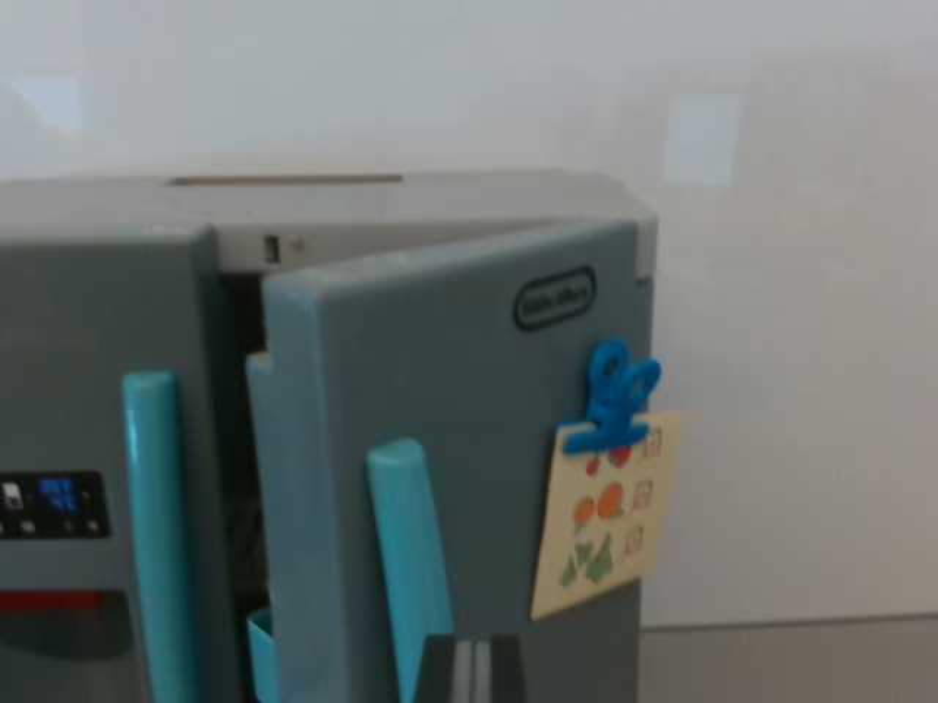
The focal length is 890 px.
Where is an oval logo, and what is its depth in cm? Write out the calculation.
Location: (551, 299)
Opposite edges: (549, 277), (561, 320)
Apparent span = √((561 - 549)² + (320 - 277)²) = 45 px
Real span ≈ 1.6 cm
Distance = focal length · real span / apparent span = 890 · 1.6 / 45 = 31.6 cm
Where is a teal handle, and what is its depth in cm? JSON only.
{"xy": [151, 409], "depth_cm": 30.3}
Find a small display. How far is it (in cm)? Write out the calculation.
Location: (47, 506)
Opposite edges: (53, 473), (55, 538)
Apparent span = √((55 - 53)² + (538 - 473)²) = 65 px
Real span ≈ 2.5 cm
Distance = focal length · real span / apparent span = 890 · 2.5 / 65 = 34.2 cm
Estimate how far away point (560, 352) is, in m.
0.317
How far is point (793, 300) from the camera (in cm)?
59.3
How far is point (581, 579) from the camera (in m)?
0.354
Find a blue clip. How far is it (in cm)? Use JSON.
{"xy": [620, 384], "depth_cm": 33.3}
